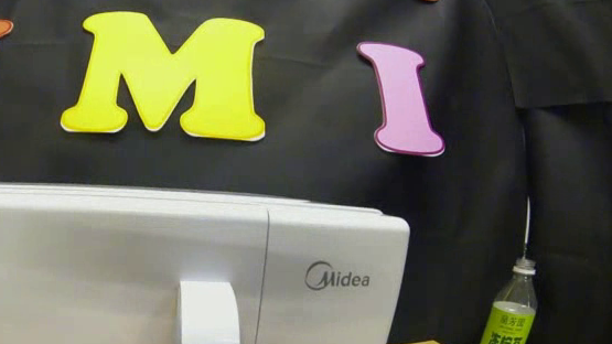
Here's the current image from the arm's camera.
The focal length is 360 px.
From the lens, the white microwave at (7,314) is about 9.4 centimeters away.
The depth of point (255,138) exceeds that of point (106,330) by 48.1 centimeters.
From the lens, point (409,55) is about 73.8 centimeters away.
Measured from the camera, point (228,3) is 61.5 centimeters away.
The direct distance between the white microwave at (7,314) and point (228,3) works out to 68.5 centimeters.
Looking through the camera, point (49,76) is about 46.6 centimeters away.
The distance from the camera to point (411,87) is 72.2 centimeters.
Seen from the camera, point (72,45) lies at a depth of 48.8 centimeters.
